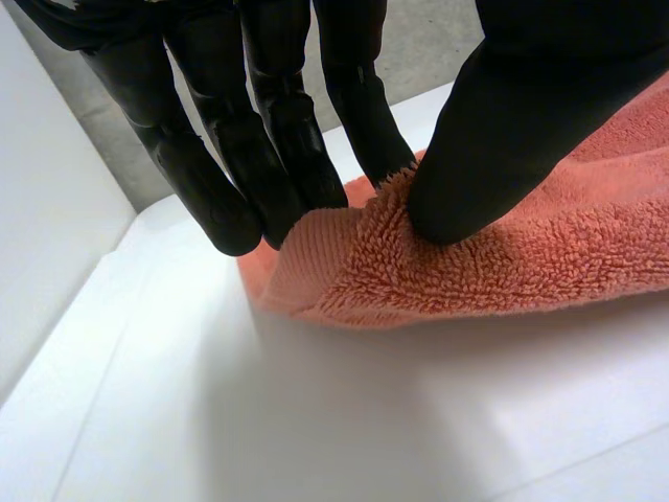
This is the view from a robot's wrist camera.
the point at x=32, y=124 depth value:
41 cm
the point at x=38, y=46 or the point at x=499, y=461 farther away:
the point at x=38, y=46
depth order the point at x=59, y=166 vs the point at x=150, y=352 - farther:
the point at x=59, y=166
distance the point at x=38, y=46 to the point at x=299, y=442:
57 cm
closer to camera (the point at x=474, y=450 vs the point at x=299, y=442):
the point at x=474, y=450
